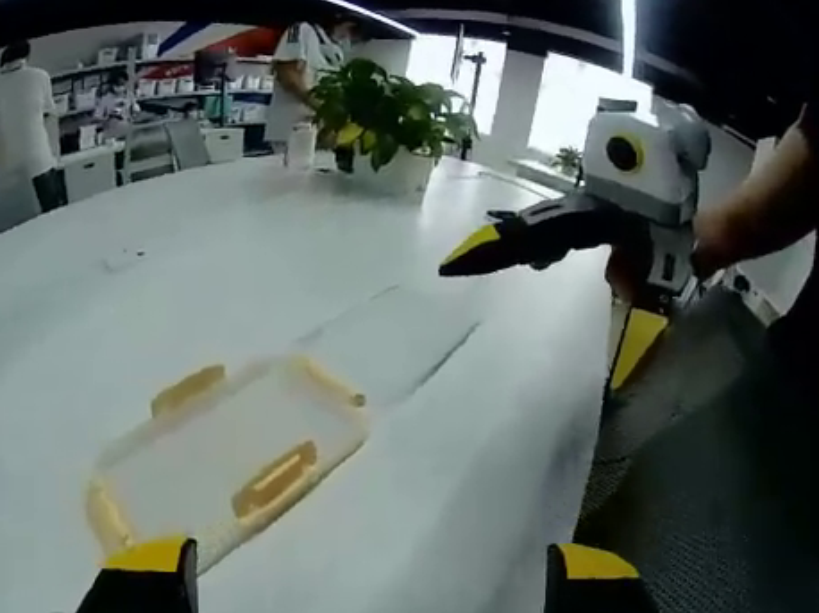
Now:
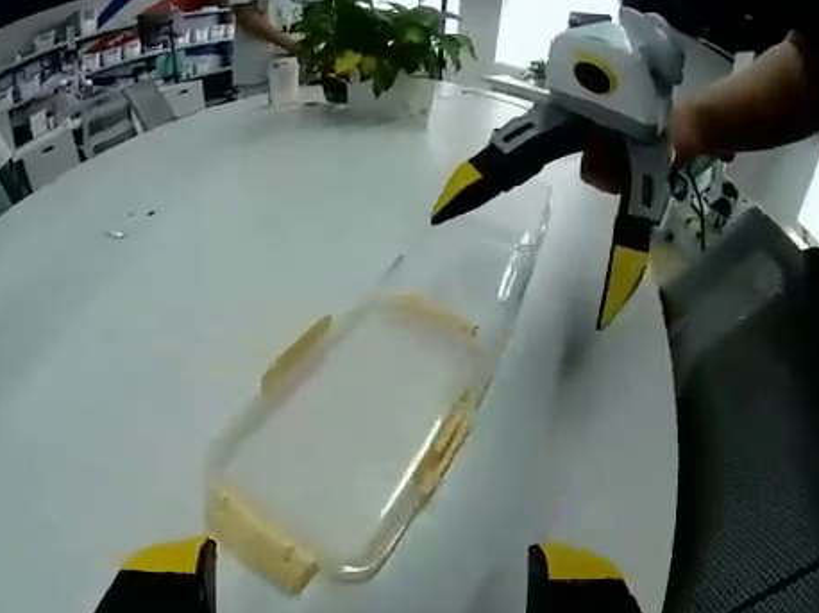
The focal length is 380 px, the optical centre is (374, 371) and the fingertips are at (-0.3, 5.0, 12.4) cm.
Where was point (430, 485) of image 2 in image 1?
[255, 519]
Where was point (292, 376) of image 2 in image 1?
[183, 410]
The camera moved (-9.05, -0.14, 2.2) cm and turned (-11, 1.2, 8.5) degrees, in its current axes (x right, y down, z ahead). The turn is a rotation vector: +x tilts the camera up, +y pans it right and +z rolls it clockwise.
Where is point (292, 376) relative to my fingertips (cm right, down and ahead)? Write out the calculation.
Match in image 1: (183, 410)
Lens distortion: too large to triangulate
Depth by eye ≈ 23.5 cm
Right of the camera = (x - centre x) × depth / focal length = (292 - 374) × 23.5 / 380 = -5.1 cm
Down from the camera = (y - centre y) × depth / focal length = (376 - 371) × 23.5 / 380 = 0.3 cm
From the fingertips = (right, down, depth) - fingertips = (-5.1, 0.3, 23.5) - (-0.3, 5.0, 12.4) = (-4.8, -4.7, 11.1) cm
Between the fingers? no
